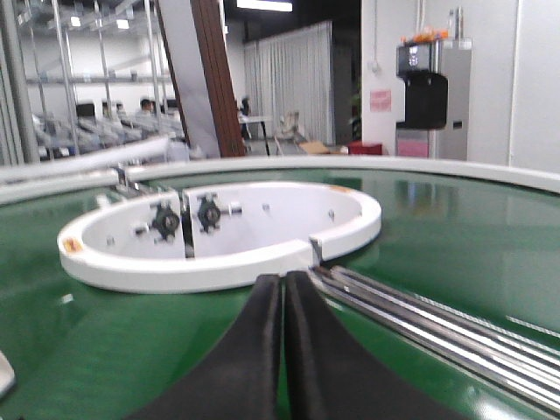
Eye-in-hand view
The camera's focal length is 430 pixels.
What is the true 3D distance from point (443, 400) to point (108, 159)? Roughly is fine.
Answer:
approx. 182 centimeters
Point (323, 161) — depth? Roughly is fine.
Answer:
approx. 168 centimeters
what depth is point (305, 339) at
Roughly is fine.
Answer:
approx. 8 centimeters
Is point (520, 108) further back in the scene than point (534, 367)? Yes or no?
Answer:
yes
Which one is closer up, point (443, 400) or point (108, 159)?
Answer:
point (443, 400)
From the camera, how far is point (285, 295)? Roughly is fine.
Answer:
approx. 11 centimeters
